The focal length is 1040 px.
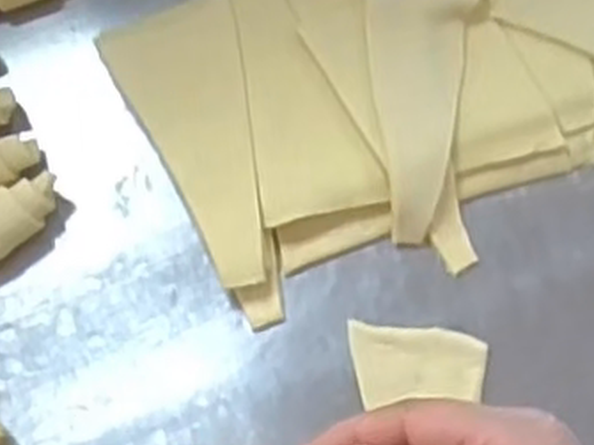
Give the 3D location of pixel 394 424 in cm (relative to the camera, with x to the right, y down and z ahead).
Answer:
(3.3, 6.8, 34.9)

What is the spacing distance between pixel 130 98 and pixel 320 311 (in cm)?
16.0

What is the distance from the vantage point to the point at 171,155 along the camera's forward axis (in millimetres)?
576

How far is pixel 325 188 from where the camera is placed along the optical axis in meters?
0.57

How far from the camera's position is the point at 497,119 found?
58.0 centimetres

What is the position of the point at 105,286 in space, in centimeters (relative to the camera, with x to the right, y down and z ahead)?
(-10.6, 3.5, 56.6)

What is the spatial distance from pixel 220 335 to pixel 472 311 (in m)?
0.14

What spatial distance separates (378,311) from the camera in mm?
567

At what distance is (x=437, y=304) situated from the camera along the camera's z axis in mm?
567

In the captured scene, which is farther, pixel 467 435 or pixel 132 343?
pixel 132 343

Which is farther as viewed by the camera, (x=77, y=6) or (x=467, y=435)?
(x=77, y=6)

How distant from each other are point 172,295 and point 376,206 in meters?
0.12

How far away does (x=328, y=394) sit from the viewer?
54.8 centimetres

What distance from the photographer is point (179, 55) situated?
1.920ft

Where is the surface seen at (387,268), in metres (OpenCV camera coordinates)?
(0.050, 0.026, 0.574)

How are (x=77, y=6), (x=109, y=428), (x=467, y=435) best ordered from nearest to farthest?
(x=467, y=435)
(x=109, y=428)
(x=77, y=6)

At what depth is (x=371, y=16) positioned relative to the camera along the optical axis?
1.916 feet

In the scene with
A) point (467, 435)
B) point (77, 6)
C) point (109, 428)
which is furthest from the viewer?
point (77, 6)

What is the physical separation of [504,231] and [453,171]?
0.04m

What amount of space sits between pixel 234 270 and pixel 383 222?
0.09m

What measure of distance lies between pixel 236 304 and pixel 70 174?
12.5cm

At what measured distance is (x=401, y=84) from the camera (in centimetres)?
57.4

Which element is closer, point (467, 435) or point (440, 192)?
point (467, 435)
